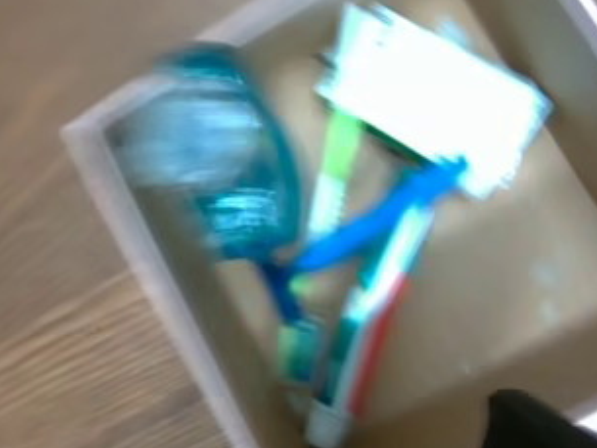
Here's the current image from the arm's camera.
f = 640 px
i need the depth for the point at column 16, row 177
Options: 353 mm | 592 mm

353 mm

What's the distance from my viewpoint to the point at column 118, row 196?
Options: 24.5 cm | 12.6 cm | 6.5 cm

24.5 cm

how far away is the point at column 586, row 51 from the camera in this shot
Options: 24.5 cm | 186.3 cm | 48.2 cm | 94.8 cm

24.5 cm

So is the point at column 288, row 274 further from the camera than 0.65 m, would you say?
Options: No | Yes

No

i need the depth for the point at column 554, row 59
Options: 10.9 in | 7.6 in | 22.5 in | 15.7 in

10.9 in

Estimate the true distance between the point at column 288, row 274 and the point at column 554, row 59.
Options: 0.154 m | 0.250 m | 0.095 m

0.154 m

